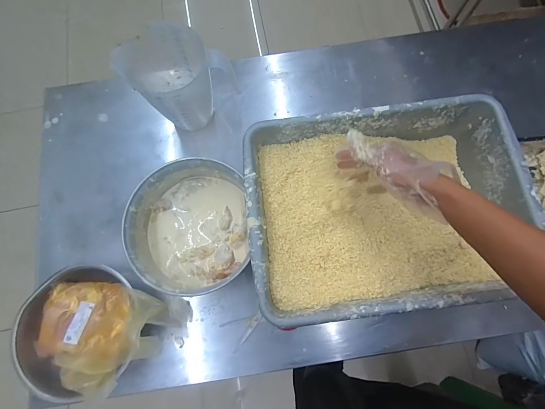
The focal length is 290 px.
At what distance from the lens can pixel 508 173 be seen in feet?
1.600

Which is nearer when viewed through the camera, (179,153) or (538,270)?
(538,270)

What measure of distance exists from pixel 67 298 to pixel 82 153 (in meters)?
0.319

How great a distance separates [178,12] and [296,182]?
195.1 cm

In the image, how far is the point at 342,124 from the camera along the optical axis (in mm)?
521

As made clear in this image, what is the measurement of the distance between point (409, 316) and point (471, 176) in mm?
297

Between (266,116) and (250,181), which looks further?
(266,116)

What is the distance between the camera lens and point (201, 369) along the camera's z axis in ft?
1.826

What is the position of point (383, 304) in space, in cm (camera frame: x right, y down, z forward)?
(16.5, 14.9, 43.2)

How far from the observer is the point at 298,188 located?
0.533 meters

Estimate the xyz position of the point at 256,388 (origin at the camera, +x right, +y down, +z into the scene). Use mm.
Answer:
(-74, 872, 1377)

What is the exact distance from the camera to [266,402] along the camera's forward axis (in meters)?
1.353

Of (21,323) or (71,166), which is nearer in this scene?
(21,323)

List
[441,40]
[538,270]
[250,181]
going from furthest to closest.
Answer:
[441,40] > [250,181] > [538,270]

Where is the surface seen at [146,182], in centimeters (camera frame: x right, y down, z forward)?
(-22.1, -3.9, 51.0)

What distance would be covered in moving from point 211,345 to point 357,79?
67.0 centimetres

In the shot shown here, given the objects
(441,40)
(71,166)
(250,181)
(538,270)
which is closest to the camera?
(538,270)

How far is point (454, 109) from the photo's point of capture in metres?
0.523

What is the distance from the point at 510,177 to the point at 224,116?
0.581 metres

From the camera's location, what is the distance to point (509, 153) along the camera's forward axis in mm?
484

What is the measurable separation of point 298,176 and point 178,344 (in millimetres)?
400

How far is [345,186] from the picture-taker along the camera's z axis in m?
0.494

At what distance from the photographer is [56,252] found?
0.600m
